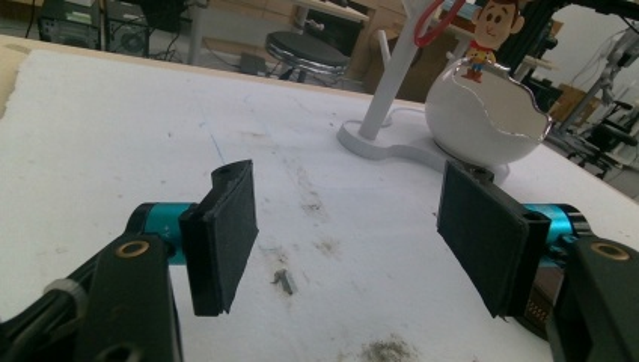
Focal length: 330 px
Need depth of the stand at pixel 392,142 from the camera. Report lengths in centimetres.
~36.2 centimeters
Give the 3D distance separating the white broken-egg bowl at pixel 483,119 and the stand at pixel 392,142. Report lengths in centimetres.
~9.3 centimeters
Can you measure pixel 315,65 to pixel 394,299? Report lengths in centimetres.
~102.8 centimeters
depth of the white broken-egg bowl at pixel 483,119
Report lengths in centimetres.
~33.2 centimeters
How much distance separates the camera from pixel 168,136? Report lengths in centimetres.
~25.6 centimeters
